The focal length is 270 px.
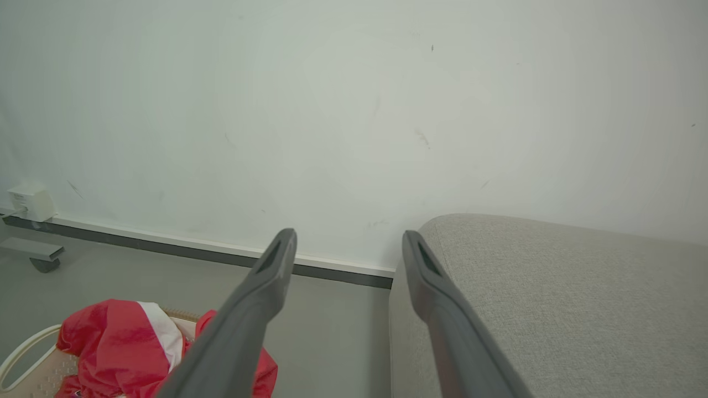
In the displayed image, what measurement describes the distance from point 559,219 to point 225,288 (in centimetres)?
85.4

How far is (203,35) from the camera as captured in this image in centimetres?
51.1

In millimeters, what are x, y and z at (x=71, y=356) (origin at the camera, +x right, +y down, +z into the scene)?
(-461, 222, 412)

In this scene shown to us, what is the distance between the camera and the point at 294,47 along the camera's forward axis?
0.508 m

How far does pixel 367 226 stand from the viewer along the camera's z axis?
0.690 metres

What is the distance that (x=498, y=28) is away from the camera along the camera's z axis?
0.461 m

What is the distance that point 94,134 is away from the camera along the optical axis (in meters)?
0.632

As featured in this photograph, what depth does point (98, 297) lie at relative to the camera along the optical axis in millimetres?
638

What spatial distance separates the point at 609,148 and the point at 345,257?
0.644 metres

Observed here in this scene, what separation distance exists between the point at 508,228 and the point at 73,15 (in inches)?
36.87

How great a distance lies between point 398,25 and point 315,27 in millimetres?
153

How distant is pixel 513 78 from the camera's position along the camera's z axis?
19.49 inches

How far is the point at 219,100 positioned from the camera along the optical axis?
0.570 m

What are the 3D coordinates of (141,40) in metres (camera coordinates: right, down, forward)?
(-0.429, -0.367, 0.523)

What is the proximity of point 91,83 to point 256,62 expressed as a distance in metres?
0.397

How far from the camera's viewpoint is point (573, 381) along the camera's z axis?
0.723ft

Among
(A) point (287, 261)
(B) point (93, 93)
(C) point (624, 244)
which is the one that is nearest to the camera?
(A) point (287, 261)

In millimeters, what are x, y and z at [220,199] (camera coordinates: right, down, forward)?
(-340, -55, 693)

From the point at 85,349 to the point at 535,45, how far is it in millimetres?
932

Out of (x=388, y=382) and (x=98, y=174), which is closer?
(x=388, y=382)

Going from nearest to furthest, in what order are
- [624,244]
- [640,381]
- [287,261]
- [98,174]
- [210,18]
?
[287,261], [640,381], [624,244], [210,18], [98,174]

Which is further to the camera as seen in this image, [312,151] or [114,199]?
[114,199]

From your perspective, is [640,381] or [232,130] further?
[232,130]
